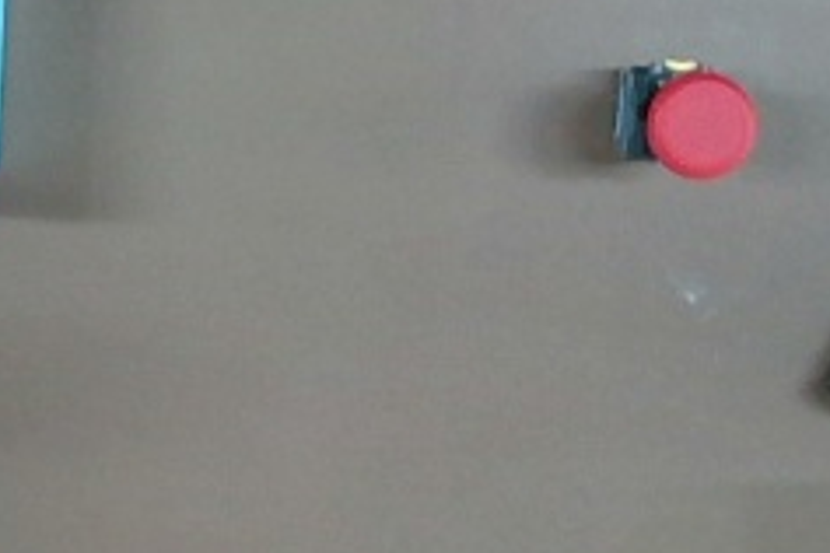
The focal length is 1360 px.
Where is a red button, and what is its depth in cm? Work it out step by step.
Pixel: (705, 113)
Opposite edges: (646, 124), (758, 124)
Size in pixels = 758 - 646 = 112 px
True size ≈ 3.9 cm
Distance = focal length · true size / size in pixels = 1360 · 3.9 / 112 = 47.4 cm
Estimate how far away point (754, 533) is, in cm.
56.9
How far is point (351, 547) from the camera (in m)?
0.57
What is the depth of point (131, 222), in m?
0.56
